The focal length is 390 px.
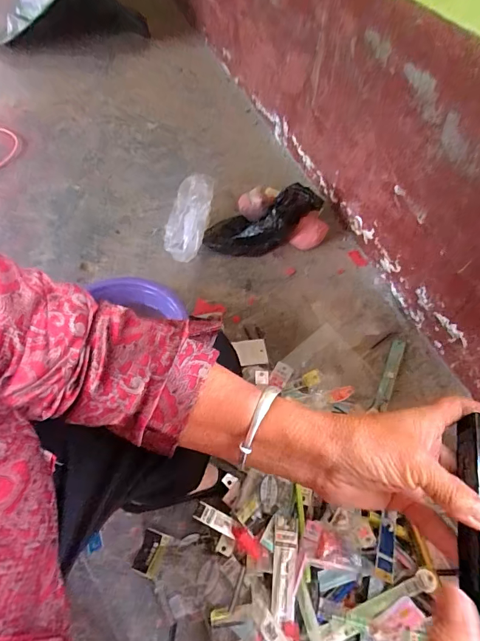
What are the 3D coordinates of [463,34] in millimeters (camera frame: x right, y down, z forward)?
(363, -465, 634)

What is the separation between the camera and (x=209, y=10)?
4.997 ft

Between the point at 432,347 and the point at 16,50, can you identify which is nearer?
the point at 432,347

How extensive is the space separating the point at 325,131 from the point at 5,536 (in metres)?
1.18

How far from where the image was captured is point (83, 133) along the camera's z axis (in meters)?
1.27

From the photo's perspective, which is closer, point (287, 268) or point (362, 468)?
point (362, 468)

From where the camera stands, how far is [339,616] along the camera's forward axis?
0.57m

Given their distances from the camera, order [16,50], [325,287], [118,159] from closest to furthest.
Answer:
[325,287] → [118,159] → [16,50]

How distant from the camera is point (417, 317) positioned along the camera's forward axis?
891 mm

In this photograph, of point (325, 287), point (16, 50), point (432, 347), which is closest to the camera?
point (432, 347)

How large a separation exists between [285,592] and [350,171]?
0.92 meters

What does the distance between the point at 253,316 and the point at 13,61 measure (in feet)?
4.88

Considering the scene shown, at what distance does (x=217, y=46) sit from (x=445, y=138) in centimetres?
135.0

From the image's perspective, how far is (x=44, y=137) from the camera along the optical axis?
1253 mm

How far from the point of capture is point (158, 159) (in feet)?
4.06

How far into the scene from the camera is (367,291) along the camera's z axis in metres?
0.93

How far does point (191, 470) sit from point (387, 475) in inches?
18.21

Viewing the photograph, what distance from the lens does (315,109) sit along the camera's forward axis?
1073mm

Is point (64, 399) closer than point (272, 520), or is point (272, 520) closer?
point (64, 399)

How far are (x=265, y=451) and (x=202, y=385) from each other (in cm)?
6.1

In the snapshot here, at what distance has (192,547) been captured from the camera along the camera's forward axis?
63.7 cm

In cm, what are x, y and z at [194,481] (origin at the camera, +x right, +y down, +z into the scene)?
(-7.4, 26.1, 63.3)

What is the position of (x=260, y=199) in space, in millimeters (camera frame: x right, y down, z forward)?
(56, -322, 1041)
